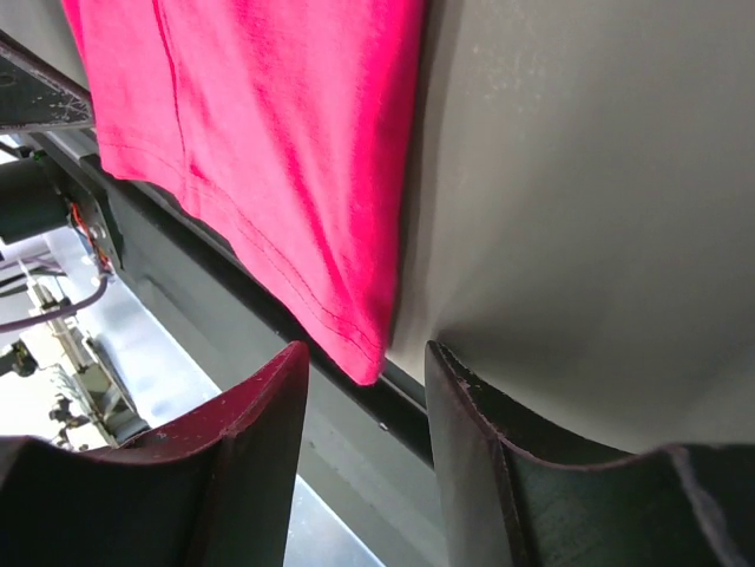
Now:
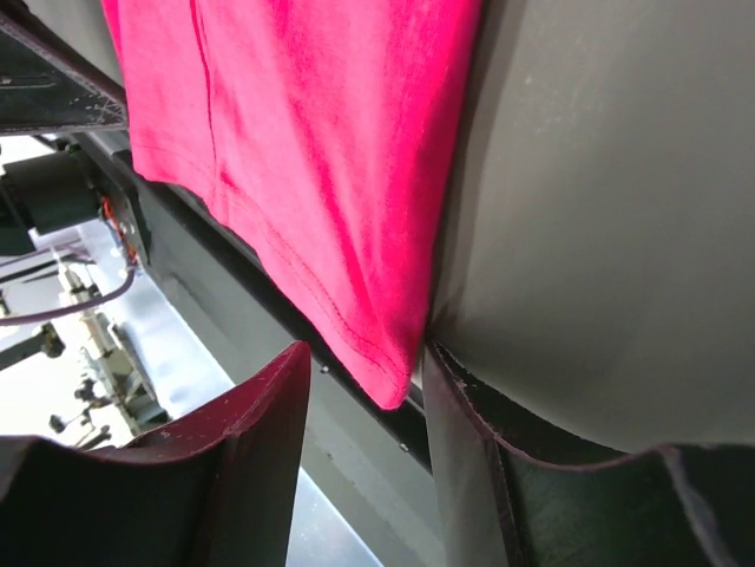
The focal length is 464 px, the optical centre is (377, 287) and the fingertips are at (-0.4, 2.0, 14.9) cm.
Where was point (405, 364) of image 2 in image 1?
[377, 337]
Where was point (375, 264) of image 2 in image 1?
[344, 239]
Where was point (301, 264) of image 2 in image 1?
[273, 249]
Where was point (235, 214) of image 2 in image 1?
[206, 206]
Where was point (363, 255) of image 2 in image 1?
[332, 232]
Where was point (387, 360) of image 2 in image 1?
[361, 335]
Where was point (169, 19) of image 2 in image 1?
[131, 13]
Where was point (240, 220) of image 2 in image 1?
[211, 212]
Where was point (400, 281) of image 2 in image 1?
[369, 253]
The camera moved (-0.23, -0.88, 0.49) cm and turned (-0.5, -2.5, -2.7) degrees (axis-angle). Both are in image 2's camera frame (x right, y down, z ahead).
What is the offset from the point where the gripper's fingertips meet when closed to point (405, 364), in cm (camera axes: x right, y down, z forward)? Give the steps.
In image 1: (377, 337)
Lens distortion: small
Corrected for the turn = (377, 337) rotated by (0.5, 2.5, 2.7) degrees = (395, 333)
Shift in y = 333 - 364 = -31 px
Pixels from centre = 333 - 287 = 46 px
Depth = (focal length × move down - pixels from centre × move ahead) / shift = (464 × (-0.88) - 46 × 0.49) / (-31) = (-408.32 - 22.54) / (-31) = -430.86 / (-31) = 13.9 cm
Right of the camera = (x - centre x) × depth / focal length = (405 - 377) × 13.9 / 464 = 0.8 cm
Down from the camera = (y - centre y) × depth / focal length = (364 - 287) × 13.9 / 464 = 2.3 cm
Offset = (right, down, depth) - fingertips = (0.8, 2.3, 13.9) - (-0.4, 2.0, 14.9) = (1.2, 0.3, -1.0) cm
Between the fingers? yes
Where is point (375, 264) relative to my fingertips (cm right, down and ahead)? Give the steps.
In image 1: (344, 239)
Lens distortion: small
Corrected for the turn = (344, 239) rotated by (0.5, 2.5, 2.7) degrees = (367, 234)
Shift in y = 234 - 264 = -30 px
Pixels from centre = 234 - 287 = -53 px
Depth = (focal length × move down - pixels from centre × move ahead) / shift = (464 × (-0.88) - (-53) × 0.49) / (-30) = (-408.32 - (-25.97)) / (-30) = -382.35 / (-30) = 12.7 cm
Right of the camera = (x - centre x) × depth / focal length = (375 - 377) × 12.7 / 464 = -0.1 cm
Down from the camera = (y - centre y) × depth / focal length = (264 - 287) × 12.7 / 464 = -0.6 cm
Offset = (right, down, depth) - fingertips = (-0.1, -0.6, 12.7) - (-0.4, 2.0, 14.9) = (0.3, -2.6, -2.2) cm
Between the fingers? no
